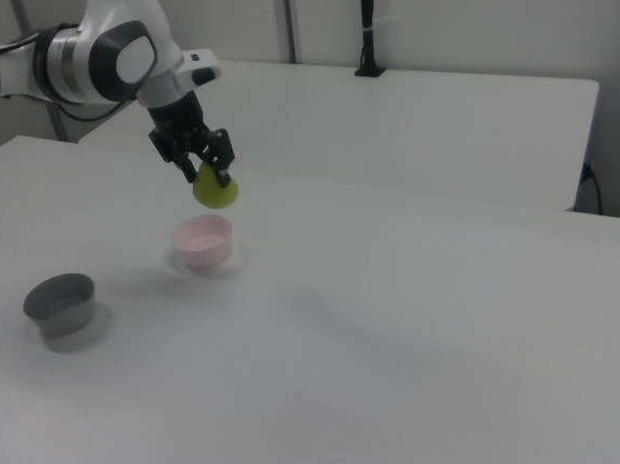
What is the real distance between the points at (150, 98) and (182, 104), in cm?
4.8
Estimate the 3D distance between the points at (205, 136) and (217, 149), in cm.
2.7
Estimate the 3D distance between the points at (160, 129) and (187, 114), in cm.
5.0
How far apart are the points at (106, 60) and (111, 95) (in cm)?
4.6
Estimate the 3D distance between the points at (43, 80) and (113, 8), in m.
0.131
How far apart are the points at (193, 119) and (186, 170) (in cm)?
12.7
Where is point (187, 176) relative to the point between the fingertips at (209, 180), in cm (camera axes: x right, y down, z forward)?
-3.7, -0.7, 0.2
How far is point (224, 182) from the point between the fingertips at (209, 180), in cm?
4.0
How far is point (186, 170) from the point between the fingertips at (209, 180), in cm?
4.2
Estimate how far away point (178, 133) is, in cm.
96.3
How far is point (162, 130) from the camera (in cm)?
96.7
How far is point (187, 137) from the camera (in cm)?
99.5
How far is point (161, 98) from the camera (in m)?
0.917
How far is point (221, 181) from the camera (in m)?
1.034
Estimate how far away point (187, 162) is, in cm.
106.6
